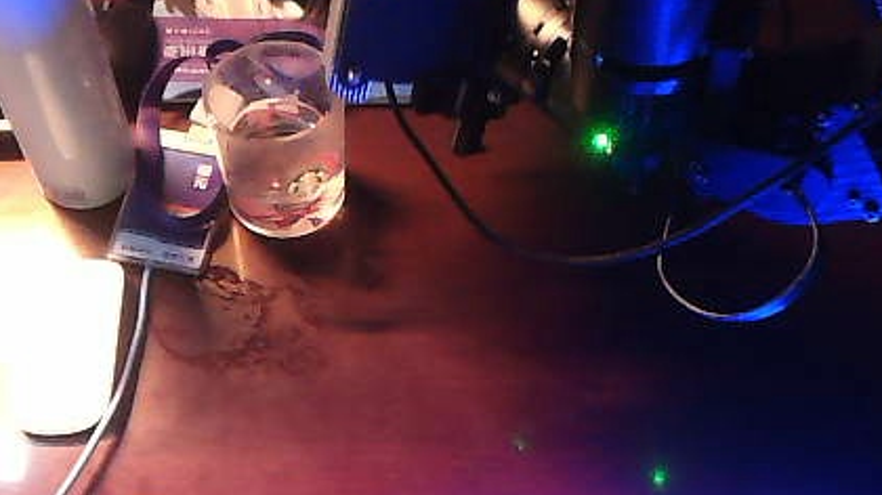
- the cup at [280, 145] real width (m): 0.071
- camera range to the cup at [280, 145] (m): 0.511
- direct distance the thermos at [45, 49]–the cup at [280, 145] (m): 0.129
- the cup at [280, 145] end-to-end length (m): 0.116
